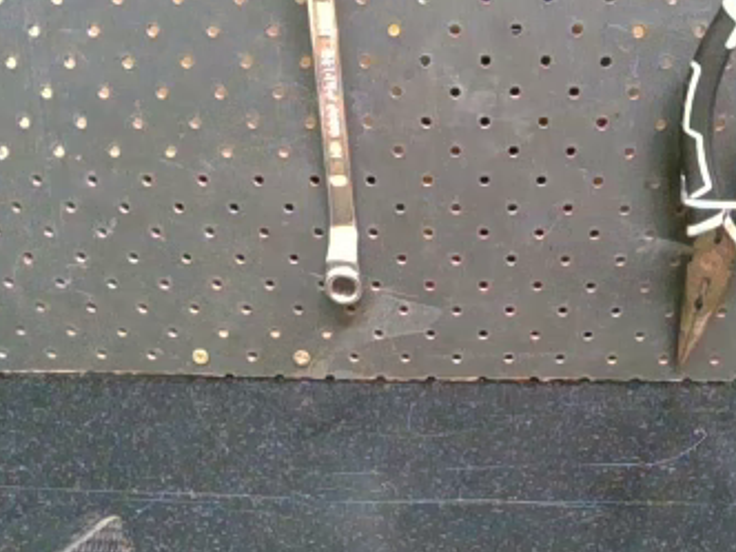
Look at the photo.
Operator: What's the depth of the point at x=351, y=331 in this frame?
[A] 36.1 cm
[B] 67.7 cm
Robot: A
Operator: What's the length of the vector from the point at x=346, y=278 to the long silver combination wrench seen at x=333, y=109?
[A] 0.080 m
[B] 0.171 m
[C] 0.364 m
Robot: A
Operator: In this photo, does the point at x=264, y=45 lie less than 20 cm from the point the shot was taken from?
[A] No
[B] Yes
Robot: A
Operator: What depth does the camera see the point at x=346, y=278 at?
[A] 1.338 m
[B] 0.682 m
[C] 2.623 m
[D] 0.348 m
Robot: D
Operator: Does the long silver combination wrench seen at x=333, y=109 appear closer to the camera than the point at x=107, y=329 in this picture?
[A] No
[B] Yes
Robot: B
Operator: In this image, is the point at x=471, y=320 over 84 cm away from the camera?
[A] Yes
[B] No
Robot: B
